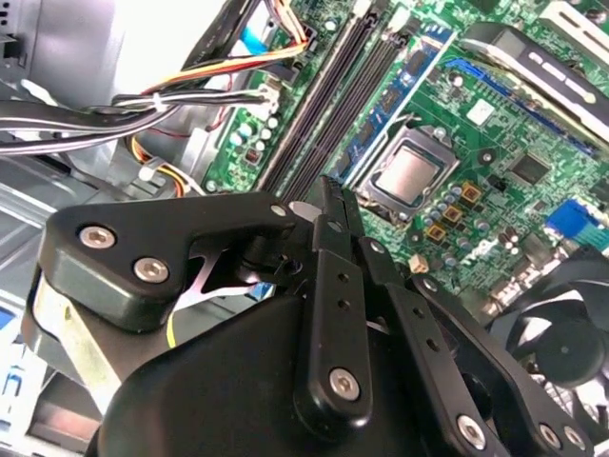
point (181,79) z-depth ... 7.5 inches
point (292,66) z-depth ... 8.3 inches
point (377,312) z-depth ... 4.1 inches
point (438,414) z-depth ... 2.7 inches
point (324,70) z-depth ... 8.8 inches
point (488,335) z-depth ... 4.4 inches
estimated 3D distance, point (324,70) to point (377,312) ... 6.6 inches
